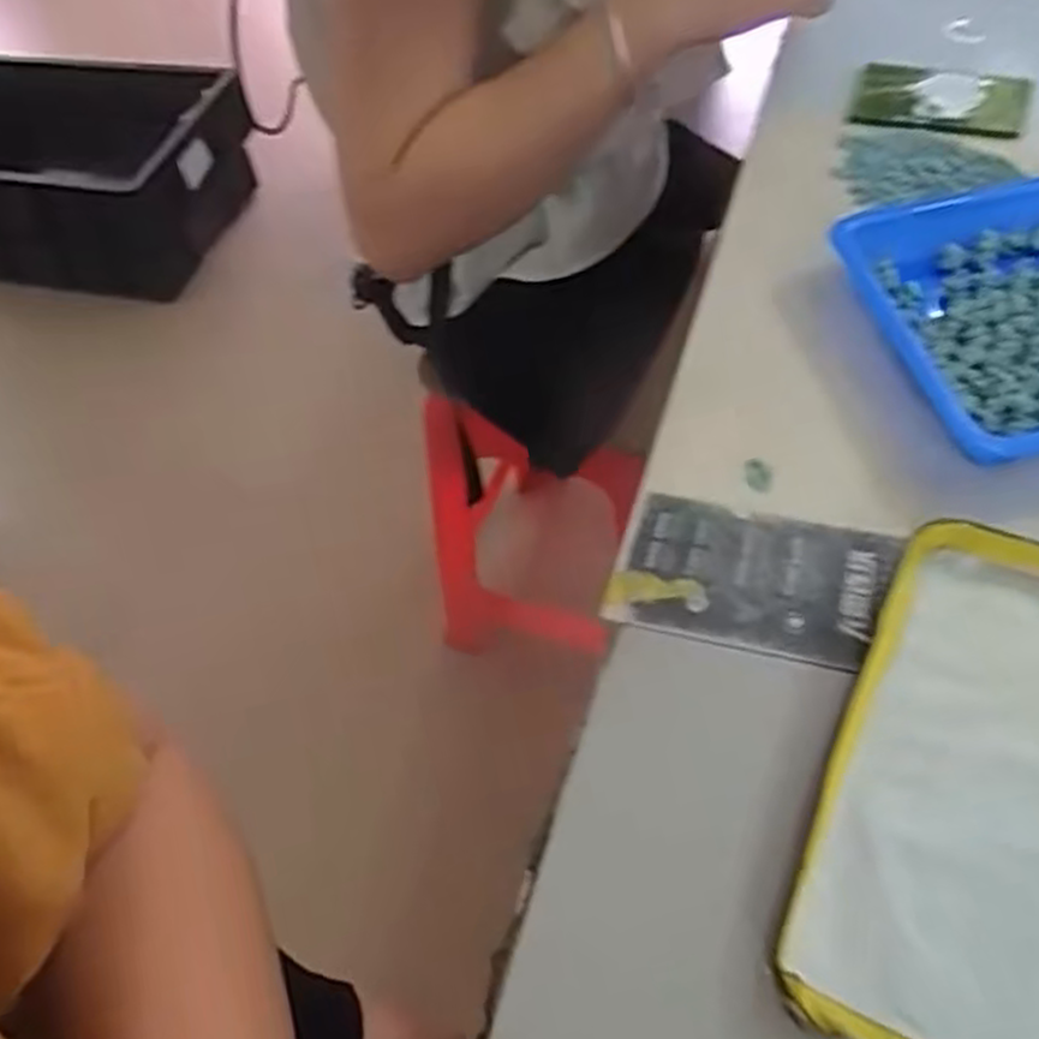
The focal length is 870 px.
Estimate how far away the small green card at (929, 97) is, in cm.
53.2
